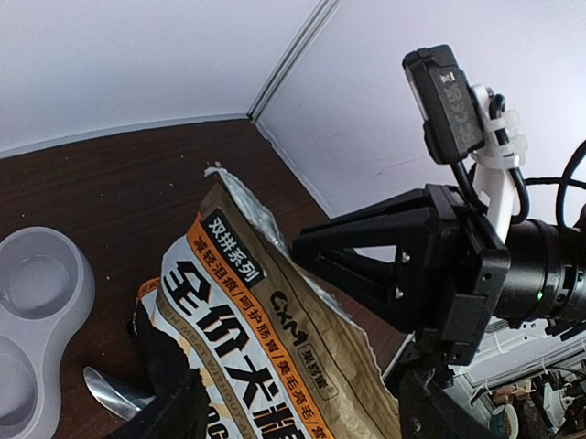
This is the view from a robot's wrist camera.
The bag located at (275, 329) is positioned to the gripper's left.
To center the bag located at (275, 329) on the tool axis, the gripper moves 0.02 metres to the left and 0.06 metres down.
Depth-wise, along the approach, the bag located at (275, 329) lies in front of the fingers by 0.09 metres.
